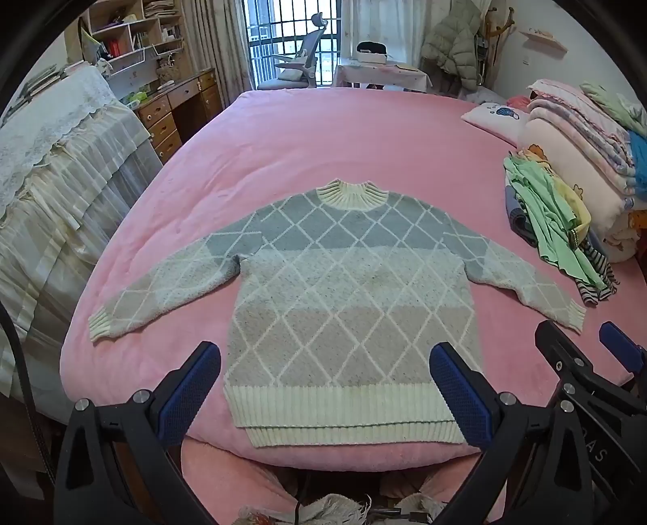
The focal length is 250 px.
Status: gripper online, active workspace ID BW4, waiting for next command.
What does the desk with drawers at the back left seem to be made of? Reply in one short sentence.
It seems to be made of wood.

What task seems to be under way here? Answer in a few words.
Folding laundry

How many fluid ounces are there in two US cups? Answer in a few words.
16 fluid ounces

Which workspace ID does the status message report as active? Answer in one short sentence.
The active workspace ID is BW4.

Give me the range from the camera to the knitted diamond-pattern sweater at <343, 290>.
17.3in.

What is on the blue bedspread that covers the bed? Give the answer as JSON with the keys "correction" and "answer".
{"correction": "The bedspread is pink, not blue.", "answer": "A sweater is laid out on it, with a pile of clothes and bedding at the right."}

